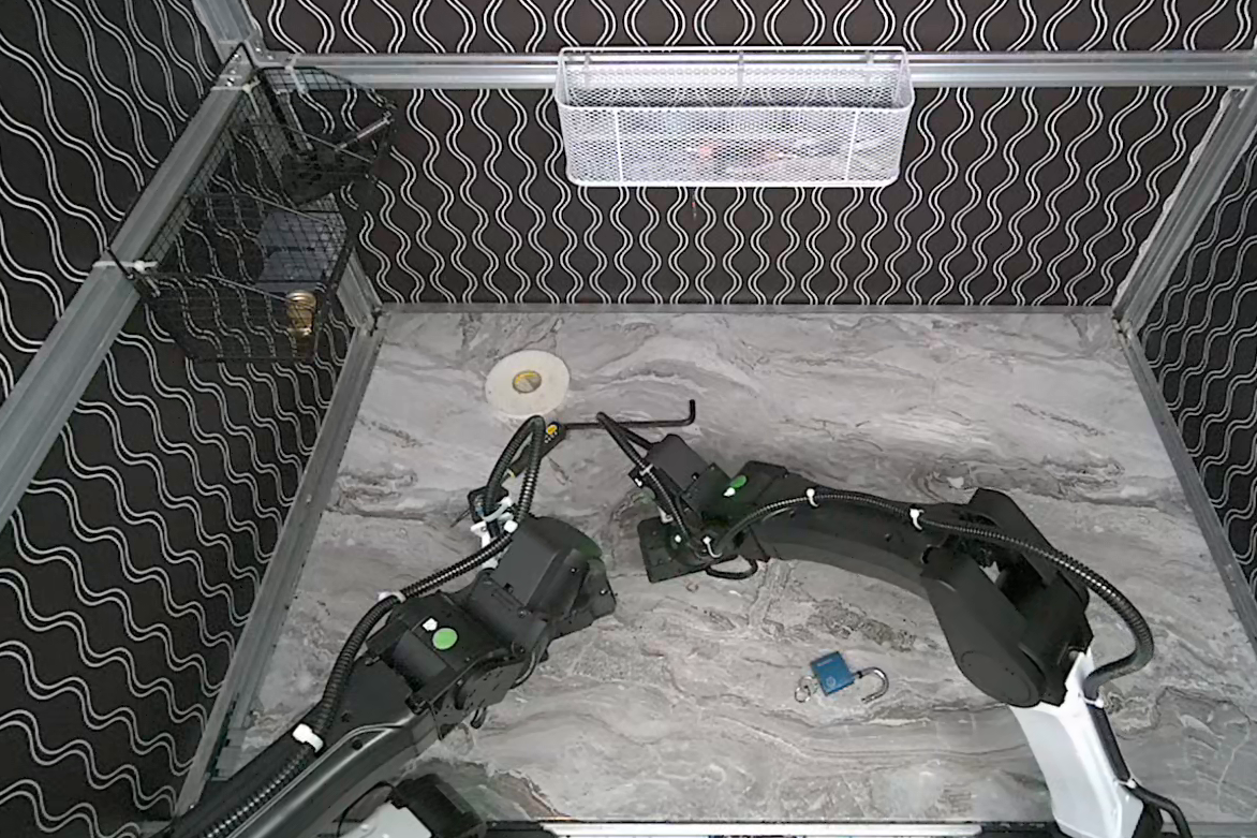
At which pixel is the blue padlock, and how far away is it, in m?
(832, 673), 0.874 m
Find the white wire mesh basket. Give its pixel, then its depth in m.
(727, 118), 0.615 m
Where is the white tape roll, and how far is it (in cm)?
(523, 383), 112.9 cm
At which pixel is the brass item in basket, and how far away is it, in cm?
(300, 303), 82.6 cm
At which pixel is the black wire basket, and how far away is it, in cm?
(246, 250), 95.6 cm
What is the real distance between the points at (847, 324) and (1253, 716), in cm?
68.4
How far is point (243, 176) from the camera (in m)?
0.950
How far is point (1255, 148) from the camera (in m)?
0.987
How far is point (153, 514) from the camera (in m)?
0.797
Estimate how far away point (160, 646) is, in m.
0.808
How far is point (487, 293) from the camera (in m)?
1.244
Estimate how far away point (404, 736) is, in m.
0.492
